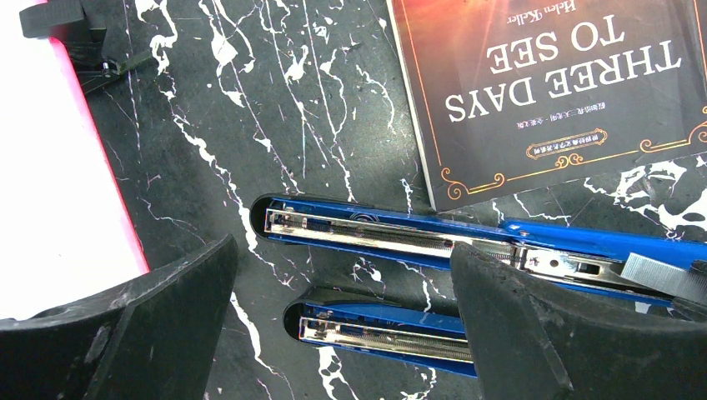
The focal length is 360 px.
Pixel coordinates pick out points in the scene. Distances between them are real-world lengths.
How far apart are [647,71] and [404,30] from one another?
11.9 centimetres

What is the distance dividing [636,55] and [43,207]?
303mm

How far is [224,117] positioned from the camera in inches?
8.79

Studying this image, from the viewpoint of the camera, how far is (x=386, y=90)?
0.204 metres

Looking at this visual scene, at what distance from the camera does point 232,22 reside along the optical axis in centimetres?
21.5

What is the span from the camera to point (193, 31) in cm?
22.0

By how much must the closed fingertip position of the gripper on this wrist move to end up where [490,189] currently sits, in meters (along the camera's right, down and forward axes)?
(0.076, -0.025, 0.036)

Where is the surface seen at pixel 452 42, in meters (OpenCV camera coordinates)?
(0.053, -0.081, 0.180)

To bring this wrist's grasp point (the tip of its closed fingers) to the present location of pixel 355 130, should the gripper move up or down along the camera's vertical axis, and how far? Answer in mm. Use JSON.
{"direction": "up", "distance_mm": 60}

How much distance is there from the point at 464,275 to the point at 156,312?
100 mm

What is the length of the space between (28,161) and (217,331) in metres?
0.141

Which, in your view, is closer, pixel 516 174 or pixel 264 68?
pixel 516 174

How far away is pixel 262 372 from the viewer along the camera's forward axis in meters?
0.240

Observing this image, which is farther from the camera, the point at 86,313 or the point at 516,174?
the point at 516,174

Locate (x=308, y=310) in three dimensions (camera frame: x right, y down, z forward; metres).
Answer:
(-0.021, 0.060, 0.203)

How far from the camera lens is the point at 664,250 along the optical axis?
167 millimetres

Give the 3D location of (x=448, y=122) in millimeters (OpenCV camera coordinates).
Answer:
(51, -41, 182)

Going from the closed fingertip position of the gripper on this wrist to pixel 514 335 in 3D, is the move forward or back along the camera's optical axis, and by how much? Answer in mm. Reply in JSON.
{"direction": "back", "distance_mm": 57}

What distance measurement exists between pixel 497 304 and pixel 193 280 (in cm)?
9.0

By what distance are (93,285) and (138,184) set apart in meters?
0.076

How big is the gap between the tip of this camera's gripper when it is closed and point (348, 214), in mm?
49

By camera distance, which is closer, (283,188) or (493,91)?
(493,91)

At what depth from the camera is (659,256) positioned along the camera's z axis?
6.59 inches

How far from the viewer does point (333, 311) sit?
20.3 centimetres

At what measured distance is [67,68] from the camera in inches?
7.39
